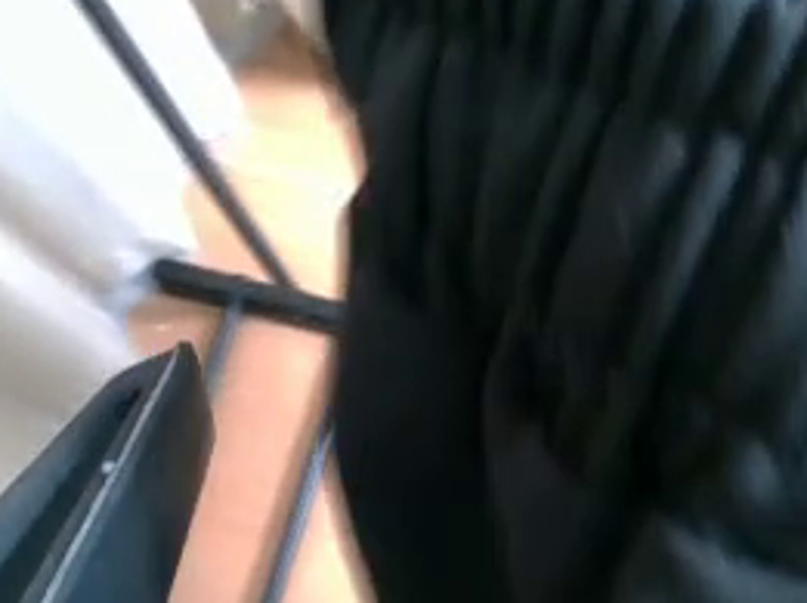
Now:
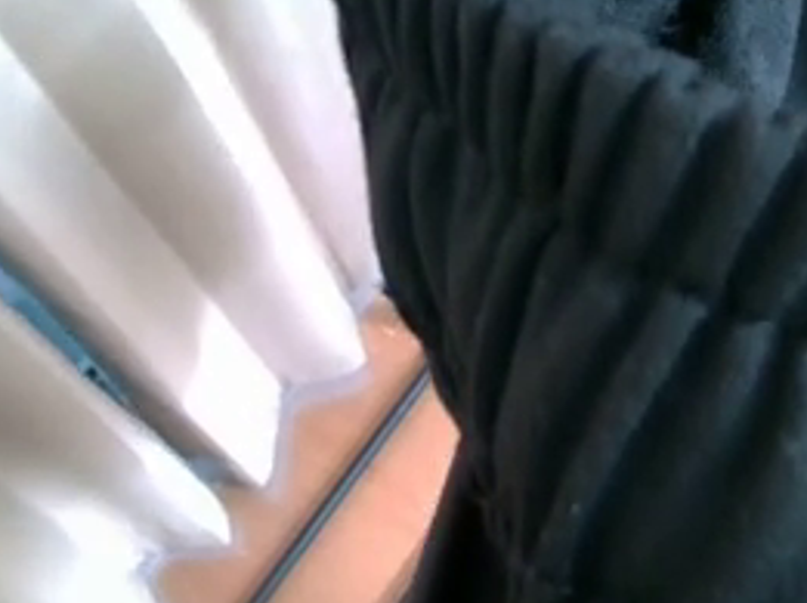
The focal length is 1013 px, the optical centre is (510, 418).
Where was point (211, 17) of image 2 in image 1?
out of view
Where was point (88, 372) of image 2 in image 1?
out of view
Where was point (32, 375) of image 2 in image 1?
out of view
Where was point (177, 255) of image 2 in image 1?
out of view
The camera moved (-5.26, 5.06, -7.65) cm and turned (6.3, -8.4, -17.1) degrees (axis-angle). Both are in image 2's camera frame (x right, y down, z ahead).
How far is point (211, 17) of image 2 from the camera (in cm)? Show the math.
In image 1: out of view, so can't triangulate
Depth ~ 91.9 cm
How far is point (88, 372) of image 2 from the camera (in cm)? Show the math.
In image 1: out of view, so can't triangulate
Depth ~ 94.8 cm
